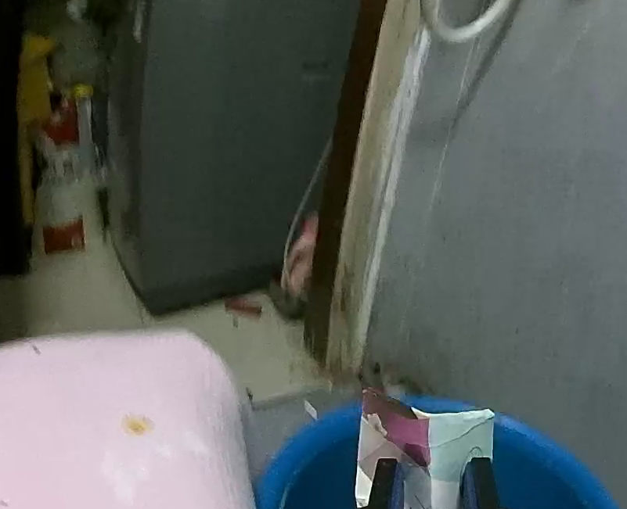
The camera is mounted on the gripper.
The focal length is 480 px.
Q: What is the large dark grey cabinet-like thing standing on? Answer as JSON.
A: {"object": "dark grey cabinet-like thing", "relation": "on", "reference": "light tiled floor"}
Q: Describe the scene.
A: A gripper holds a creased piece of card or paper packaging over a blue container beside a grey wall. A pale pink, soft-looking surface is at the lower left. Behind them, a doorway opens onto a room with a light tiled floor, a large dark grey cabinet-like object and some clutter.
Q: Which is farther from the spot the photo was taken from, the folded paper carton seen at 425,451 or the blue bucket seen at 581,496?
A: I'd go with the blue bucket.
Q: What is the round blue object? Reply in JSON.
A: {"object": "bucket or tub"}
